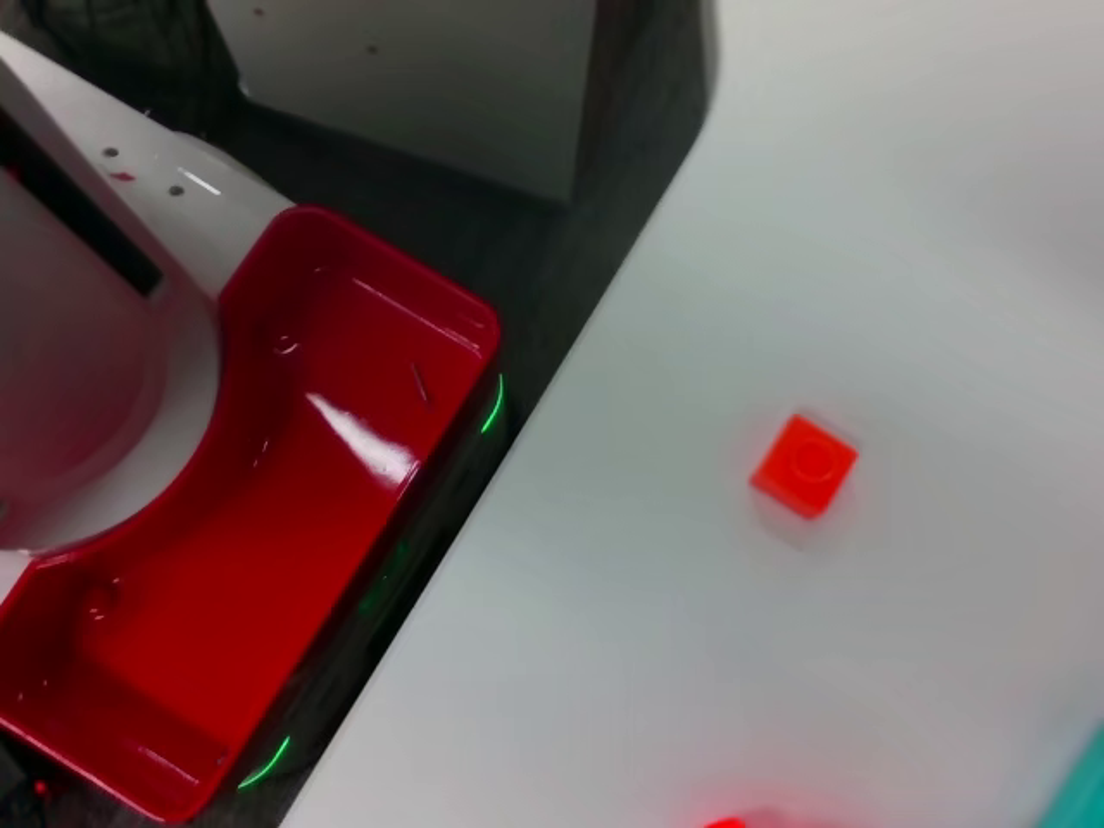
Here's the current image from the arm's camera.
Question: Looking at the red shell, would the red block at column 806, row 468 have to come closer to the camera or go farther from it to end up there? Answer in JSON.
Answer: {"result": "farther"}

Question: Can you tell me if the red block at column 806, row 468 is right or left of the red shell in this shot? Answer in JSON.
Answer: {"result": "right"}

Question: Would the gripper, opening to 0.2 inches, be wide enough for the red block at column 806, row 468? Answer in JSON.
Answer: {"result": false}

